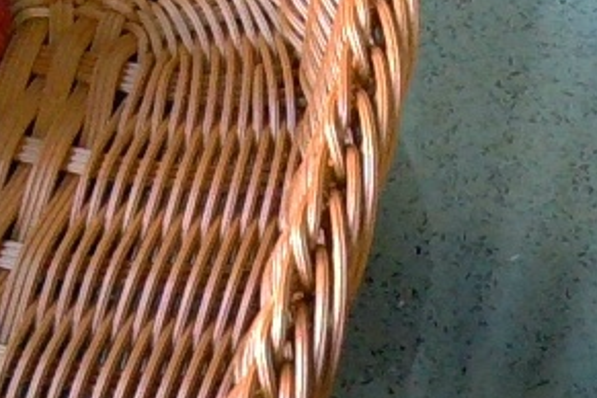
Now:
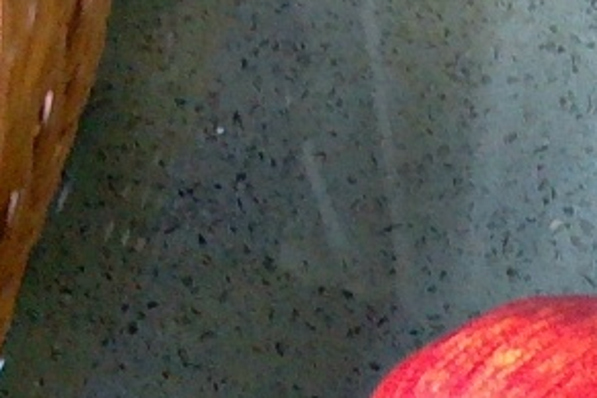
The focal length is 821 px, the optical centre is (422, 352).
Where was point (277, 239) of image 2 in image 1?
[452, 391]
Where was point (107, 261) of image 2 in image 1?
out of view
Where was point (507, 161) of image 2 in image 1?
out of view
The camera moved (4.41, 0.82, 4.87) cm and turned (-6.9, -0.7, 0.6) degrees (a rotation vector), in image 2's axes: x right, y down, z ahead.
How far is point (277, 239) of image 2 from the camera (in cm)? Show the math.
Match in image 1: (452, 391)
Lens distortion: small
With the camera's turn undone = (452, 391) rotated by (6.9, 0.7, -0.6) degrees = (462, 292)
Shift in x = 462 − 277 = 185 px
Pixels from centre = 462 − 422 = 40 px
Depth = (focal length × move right − pixels from centre × move ahead) ÷ shift = (821 × 4.41 − 40 × 4.87) ÷ 185 = (3620.61 − 194.8) ÷ 185 = 3425.81 ÷ 185 = 18.5 cm
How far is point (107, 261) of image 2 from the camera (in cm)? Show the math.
Match in image 1: out of view, so can't triangulate
Estimated depth ≈ 18.5 cm
